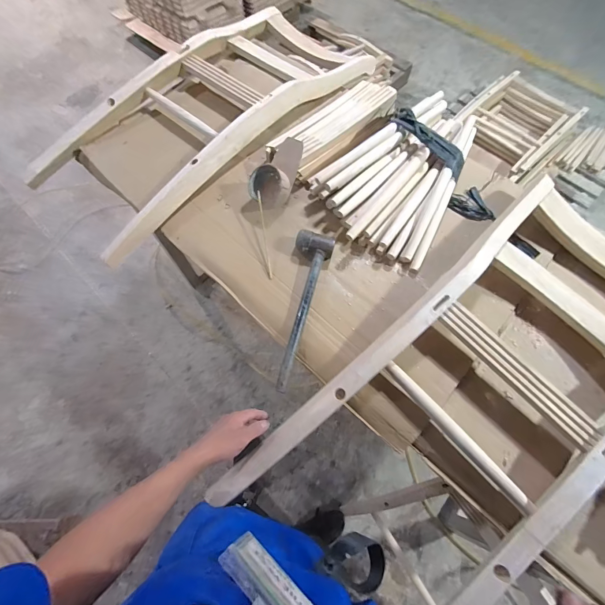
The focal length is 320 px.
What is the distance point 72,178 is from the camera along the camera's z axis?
172.2 centimetres

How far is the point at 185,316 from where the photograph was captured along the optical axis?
148.3 centimetres

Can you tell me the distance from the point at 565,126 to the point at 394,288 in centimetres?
184.7

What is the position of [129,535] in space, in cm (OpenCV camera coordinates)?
(-19.9, 26.8, 36.4)

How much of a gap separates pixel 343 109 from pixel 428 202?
0.351 metres

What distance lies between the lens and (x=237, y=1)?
2070 mm

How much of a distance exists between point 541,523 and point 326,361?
38.8cm

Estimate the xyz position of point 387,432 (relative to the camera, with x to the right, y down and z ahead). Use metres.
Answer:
(0.150, 0.231, 0.560)

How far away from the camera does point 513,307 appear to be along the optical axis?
2.090 feet

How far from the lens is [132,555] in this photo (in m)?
0.369

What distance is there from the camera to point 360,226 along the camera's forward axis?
0.634 metres

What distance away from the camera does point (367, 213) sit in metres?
0.653

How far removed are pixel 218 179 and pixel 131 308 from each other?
3.283 feet

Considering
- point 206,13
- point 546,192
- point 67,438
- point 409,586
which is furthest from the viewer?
point 206,13

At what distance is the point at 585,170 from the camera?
1.784m

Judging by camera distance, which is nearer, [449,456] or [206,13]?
[449,456]

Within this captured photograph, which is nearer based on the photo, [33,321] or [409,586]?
[409,586]

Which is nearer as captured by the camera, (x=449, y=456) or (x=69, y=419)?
(x=449, y=456)

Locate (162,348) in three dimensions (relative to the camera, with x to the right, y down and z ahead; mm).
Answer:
(-635, 208, 1429)

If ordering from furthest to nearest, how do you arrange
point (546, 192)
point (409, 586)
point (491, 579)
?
1. point (409, 586)
2. point (546, 192)
3. point (491, 579)

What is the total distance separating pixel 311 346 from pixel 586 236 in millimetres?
625

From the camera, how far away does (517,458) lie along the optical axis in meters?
0.531

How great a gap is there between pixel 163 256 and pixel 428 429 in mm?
1409
